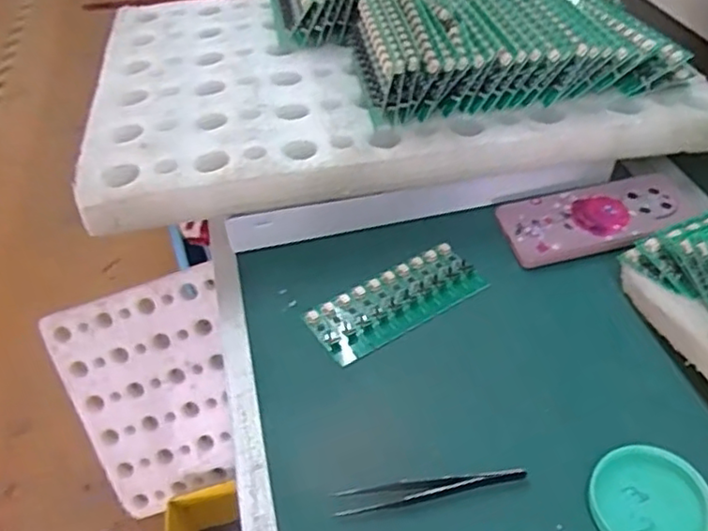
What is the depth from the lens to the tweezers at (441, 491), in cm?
37.5
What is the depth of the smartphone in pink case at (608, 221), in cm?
53.1
